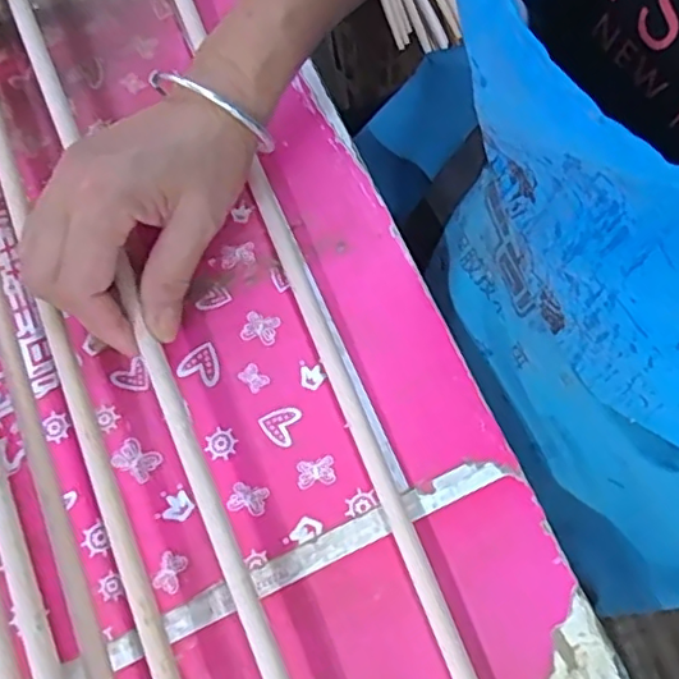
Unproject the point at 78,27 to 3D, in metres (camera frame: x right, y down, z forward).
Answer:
(-0.158, -0.193, 0.452)

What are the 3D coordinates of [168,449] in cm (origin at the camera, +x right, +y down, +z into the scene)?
(-8.3, 5.3, 37.6)

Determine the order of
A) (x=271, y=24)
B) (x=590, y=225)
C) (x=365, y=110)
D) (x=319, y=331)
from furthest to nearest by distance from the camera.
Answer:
1. (x=365, y=110)
2. (x=319, y=331)
3. (x=271, y=24)
4. (x=590, y=225)

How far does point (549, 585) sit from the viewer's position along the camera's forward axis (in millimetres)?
339

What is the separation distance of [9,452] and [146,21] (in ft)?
0.871

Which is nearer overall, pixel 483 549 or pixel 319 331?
pixel 483 549

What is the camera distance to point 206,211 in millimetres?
352

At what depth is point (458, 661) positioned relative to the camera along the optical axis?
0.335 m

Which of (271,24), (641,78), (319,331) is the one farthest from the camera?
(319,331)

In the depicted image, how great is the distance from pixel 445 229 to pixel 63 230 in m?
0.208

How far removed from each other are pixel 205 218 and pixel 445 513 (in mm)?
184

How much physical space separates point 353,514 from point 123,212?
0.177 m

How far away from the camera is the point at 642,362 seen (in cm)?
27.4

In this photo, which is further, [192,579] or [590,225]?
[192,579]

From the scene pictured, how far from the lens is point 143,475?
37.3 cm

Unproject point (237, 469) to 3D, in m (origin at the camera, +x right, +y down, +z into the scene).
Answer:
(-0.048, 0.063, 0.369)

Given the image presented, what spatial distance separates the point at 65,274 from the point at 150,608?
15.1 centimetres

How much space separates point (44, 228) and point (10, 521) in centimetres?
14.2

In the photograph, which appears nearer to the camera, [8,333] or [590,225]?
[590,225]

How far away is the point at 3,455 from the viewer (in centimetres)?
38.1

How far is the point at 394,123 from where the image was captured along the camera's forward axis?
17.17 inches

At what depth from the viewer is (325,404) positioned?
374 millimetres

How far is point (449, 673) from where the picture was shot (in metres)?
0.333
